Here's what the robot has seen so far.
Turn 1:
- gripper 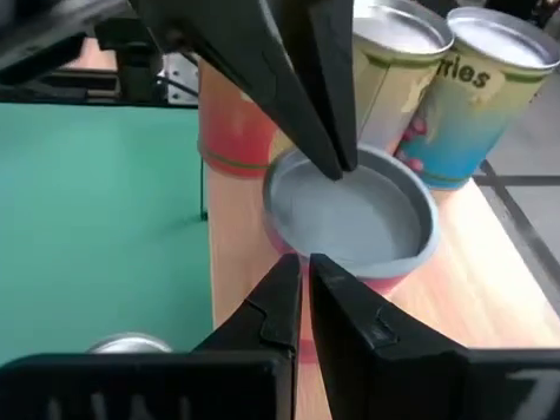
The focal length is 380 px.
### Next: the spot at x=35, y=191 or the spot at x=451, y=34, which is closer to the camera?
spot at x=451, y=34

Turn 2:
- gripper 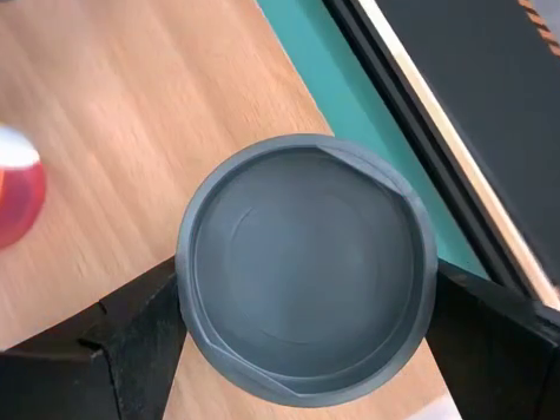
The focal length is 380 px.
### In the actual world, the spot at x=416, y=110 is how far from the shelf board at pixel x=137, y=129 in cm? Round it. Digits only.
23

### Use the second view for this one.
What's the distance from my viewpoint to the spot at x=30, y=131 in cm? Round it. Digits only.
18

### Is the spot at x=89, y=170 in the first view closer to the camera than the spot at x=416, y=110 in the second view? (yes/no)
No

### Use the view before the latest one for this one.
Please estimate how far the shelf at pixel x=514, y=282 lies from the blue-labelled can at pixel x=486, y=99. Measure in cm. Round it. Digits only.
11

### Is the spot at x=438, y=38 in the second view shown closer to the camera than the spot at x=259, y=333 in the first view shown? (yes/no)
No

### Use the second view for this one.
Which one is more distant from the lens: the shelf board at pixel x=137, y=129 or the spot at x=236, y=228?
shelf board at pixel x=137, y=129

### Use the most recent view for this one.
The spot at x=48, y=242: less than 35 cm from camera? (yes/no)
Yes

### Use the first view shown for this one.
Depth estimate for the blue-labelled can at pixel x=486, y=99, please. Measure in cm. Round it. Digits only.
22

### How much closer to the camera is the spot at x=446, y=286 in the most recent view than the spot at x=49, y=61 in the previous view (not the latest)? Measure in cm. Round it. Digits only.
4

